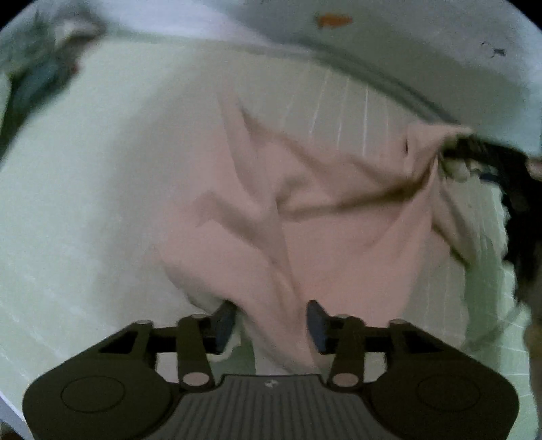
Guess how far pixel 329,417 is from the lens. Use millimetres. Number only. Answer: 45
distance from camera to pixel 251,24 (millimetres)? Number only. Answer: 314
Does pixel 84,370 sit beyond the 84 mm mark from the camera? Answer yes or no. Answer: No
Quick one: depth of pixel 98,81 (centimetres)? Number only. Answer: 25.6
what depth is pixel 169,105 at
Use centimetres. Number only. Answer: 26.1
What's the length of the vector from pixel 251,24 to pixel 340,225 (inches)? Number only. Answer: 14.7
